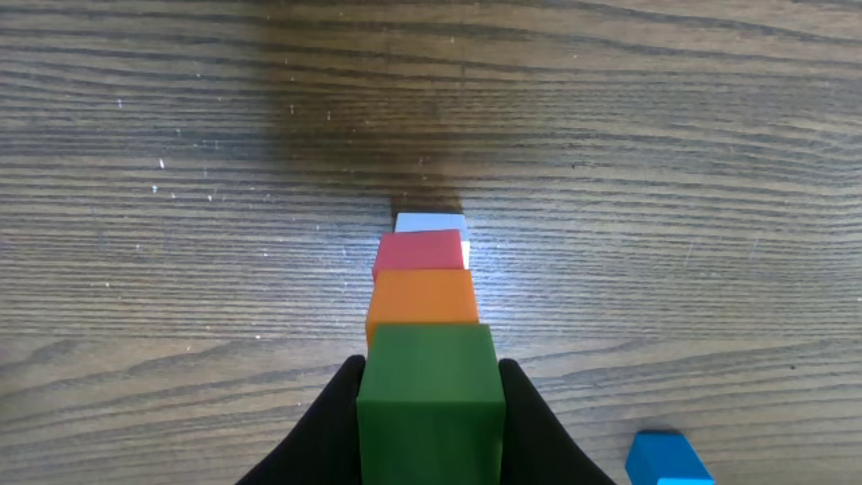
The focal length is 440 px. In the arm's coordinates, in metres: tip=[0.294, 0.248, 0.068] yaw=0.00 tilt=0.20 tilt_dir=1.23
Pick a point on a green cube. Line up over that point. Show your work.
Green cube: pixel (430, 391)
Where the gripper would land: (433, 377)
Offset right in the image ≈ 0.000 m
Offset up in the image ≈ 0.010 m (as if seen from straight overhead; perspective puts the point's pixel below the landing spot)
Image right, in the arm's axes = (cos(yaw), sin(yaw)) = (cos(0.00), sin(0.00)) = (1.000, 0.000)
Image up, in the arm's axes = (-sin(yaw), cos(yaw)) = (0.000, 1.000)
Move = offset right · image right + offset up · image up = 0.000 · (1.000, 0.000) + 0.010 · (0.000, 1.000) = (0.000, 0.010) m
New position = tip + move = (0.294, 0.248) + (0.000, 0.010) = (0.294, 0.258) m
Distance to move = √(0.000² + 0.010²) = 0.010 m
Lined up before the move (within 0.02 m)? 0.010 < 0.02, so yes
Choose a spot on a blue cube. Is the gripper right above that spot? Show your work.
Blue cube: pixel (668, 457)
Where the gripper would land: (433, 377)
Offset right in the image ≈ 0.109 m
Offset up in the image ≈ -0.113 m
Image right, in the arm's axes = (cos(yaw), sin(yaw)) = (cos(0.00), sin(0.00)) = (1.000, 0.000)
Image up, in the arm's axes = (-sin(yaw), cos(yaw)) = (0.000, 1.000)
Move = offset right · image right + offset up · image up = 0.109 · (1.000, 0.000) + (-0.113) · (0.000, 1.000) = (0.109, -0.113) m
New position = tip + move = (0.294, 0.248) + (0.109, -0.113) = (0.403, 0.135) m
Distance to move = √(0.109² + (-0.113)²) = 0.157 m
Lined up (within 0.02 m)? 0.157 ≥ 0.02, so no
